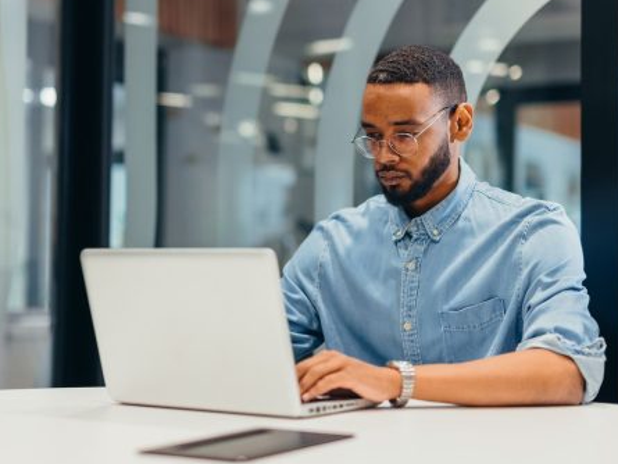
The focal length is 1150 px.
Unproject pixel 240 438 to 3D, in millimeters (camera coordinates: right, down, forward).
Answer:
(-97, 293, 1642)

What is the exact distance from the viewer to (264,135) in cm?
364

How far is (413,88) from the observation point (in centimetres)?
250

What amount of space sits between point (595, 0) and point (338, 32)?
0.80 m

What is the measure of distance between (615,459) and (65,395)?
3.86 feet

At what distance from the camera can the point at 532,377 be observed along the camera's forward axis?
210cm

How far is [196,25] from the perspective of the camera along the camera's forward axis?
381 cm

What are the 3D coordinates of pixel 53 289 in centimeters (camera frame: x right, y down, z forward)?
(-90, 20, 405)

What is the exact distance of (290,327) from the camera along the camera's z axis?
264 centimetres

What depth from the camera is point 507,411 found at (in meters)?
2.05

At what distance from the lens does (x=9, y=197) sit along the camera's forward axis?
153 inches

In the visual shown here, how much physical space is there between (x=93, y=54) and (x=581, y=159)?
1822mm

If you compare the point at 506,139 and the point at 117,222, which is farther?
the point at 117,222

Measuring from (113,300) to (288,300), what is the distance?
0.71 metres

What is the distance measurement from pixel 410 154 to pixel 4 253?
1879 mm

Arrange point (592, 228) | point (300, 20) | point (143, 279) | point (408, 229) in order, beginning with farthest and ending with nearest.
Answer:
1. point (300, 20)
2. point (592, 228)
3. point (408, 229)
4. point (143, 279)

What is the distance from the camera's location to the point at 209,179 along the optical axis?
148 inches

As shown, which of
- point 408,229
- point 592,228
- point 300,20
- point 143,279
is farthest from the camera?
point 300,20

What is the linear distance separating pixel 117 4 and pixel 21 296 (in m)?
1.07

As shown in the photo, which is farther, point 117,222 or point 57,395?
point 117,222

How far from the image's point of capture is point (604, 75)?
3000mm

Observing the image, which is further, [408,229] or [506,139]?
[506,139]

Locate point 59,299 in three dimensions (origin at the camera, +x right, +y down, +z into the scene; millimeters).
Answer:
(-884, 238, 4055)
